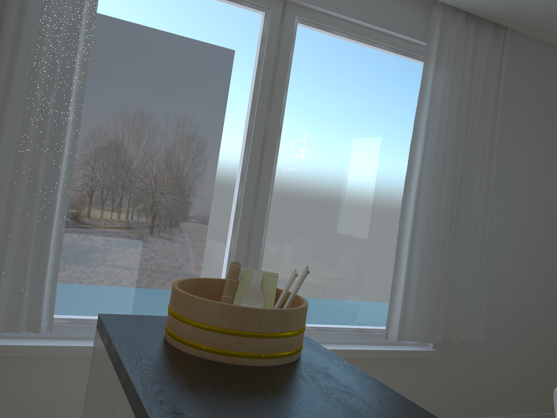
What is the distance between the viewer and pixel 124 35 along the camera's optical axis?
2561 millimetres

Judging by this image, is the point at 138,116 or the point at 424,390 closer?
the point at 138,116

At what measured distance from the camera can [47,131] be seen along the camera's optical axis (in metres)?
2.28

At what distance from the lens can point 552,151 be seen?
3862mm

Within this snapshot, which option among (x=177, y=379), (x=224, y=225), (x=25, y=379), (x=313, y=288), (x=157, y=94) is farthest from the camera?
(x=313, y=288)

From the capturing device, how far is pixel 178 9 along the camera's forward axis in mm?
2666

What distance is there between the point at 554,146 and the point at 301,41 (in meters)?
2.14

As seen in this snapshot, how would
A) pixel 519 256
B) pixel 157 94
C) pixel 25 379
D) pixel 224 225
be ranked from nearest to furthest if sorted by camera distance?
pixel 25 379 → pixel 157 94 → pixel 224 225 → pixel 519 256

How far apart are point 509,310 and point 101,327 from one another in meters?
3.16

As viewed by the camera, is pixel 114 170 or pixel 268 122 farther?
pixel 268 122

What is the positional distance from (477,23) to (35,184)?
286 cm

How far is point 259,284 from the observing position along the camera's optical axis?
1.59 metres

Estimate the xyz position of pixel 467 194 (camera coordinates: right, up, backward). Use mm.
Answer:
(1221, 96, -3429)

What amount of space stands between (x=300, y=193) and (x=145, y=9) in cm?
131

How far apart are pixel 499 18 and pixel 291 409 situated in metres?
3.10

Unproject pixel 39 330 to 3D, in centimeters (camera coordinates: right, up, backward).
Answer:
(-105, -53, -232)

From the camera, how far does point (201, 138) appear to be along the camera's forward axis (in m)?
2.78

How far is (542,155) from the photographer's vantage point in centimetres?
382

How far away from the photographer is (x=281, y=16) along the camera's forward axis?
294cm

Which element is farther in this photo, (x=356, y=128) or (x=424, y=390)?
(x=424, y=390)

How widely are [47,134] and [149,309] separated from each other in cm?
103

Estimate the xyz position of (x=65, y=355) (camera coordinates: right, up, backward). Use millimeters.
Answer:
(-979, -672, -2444)

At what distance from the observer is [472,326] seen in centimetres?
352
